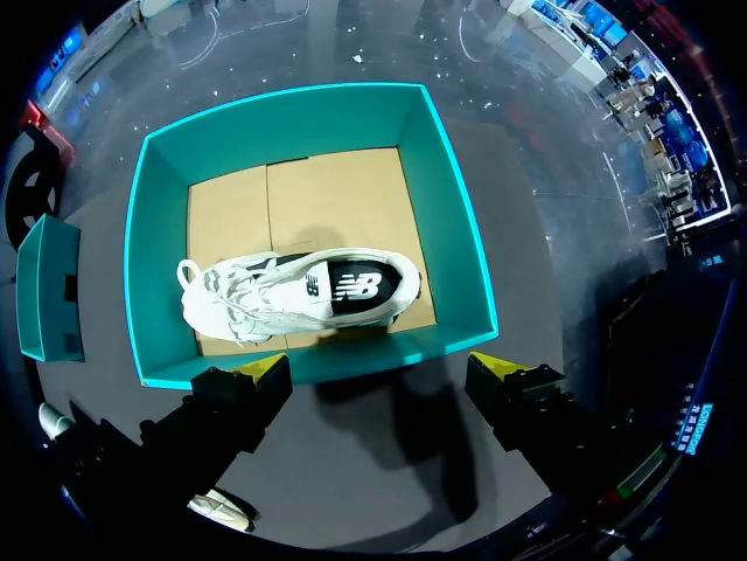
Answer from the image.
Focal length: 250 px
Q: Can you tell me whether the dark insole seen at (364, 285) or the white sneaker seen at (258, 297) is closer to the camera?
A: The white sneaker, by the look of it.
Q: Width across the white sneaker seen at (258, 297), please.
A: Probably around 7.3 centimetres.
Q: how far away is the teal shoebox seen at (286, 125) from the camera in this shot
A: That's 26.4 centimetres.
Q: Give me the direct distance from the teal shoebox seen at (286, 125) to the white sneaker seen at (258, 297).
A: Around 21.6 centimetres.
